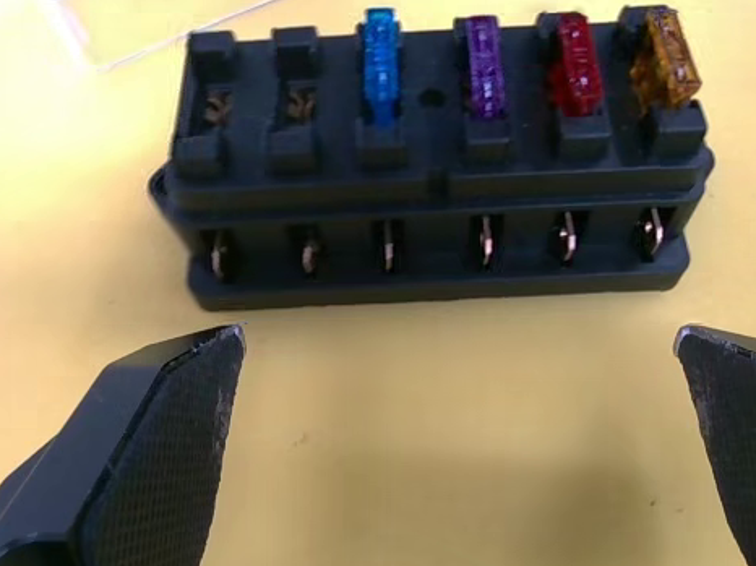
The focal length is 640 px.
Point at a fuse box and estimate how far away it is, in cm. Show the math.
Location: (433, 153)
Edges: (163, 166), (704, 140)
Span in the image = √((704 - 163)² + (166 - 140)²) = 542 px
Physical span ≈ 9.1 cm
Depth = focal length × physical span / span in the image = 640 × 9.1 / 542 = 10.7 cm
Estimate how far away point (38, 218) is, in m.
0.137
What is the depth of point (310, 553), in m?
0.104
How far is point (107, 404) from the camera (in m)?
0.068
